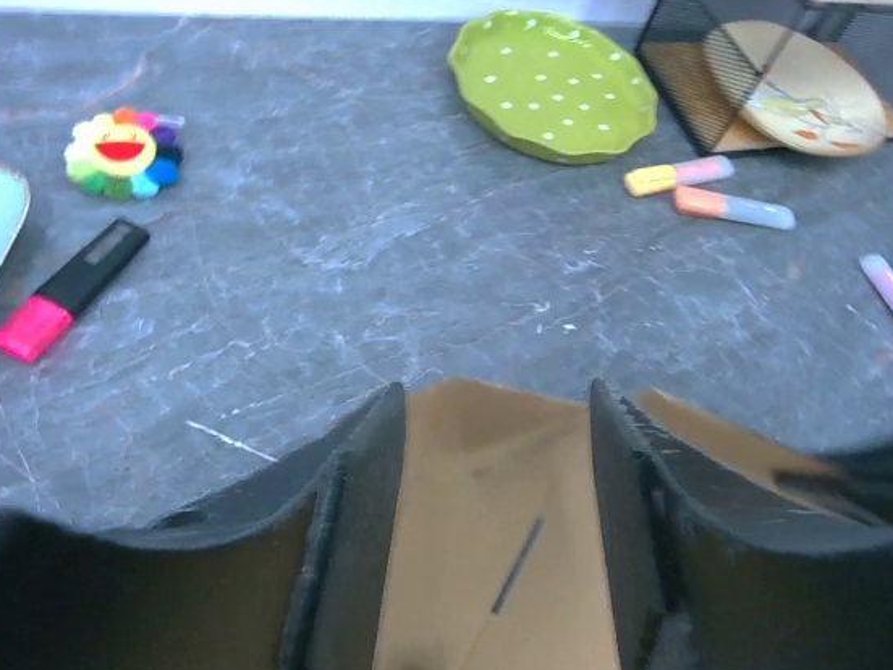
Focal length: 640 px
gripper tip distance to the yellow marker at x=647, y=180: 43 cm
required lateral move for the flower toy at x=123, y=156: Left
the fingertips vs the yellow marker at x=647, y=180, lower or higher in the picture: Lower
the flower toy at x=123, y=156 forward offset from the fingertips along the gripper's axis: 27 cm
